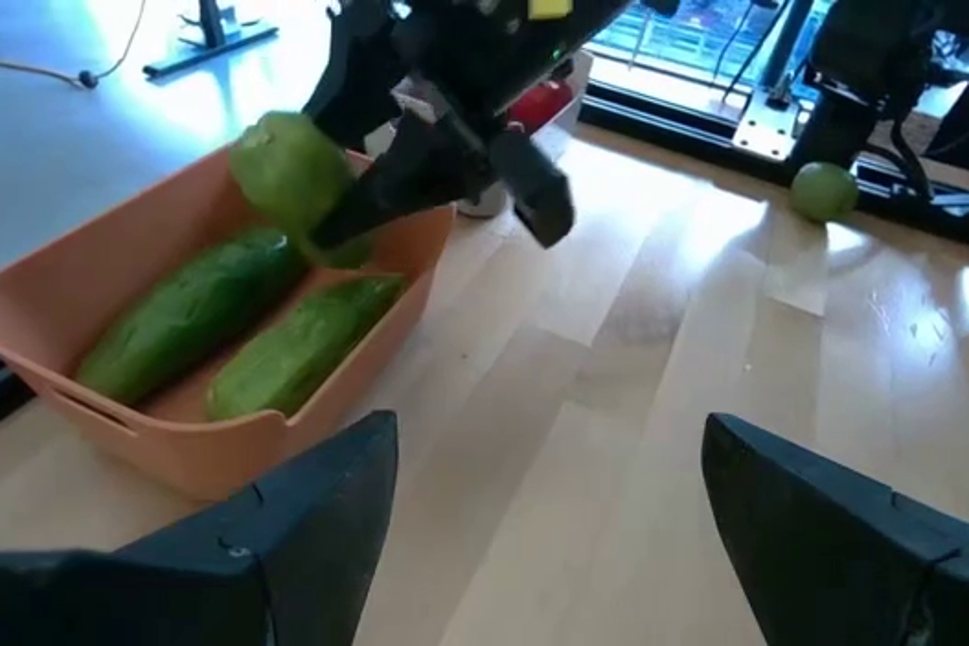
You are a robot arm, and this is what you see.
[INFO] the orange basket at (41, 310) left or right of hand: Left
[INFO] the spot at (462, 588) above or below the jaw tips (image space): Below
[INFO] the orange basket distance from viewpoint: 27.0 centimeters
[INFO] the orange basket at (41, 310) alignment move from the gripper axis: Left 22.0 centimeters and down 2.5 centimeters
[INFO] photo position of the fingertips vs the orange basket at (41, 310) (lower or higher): Lower
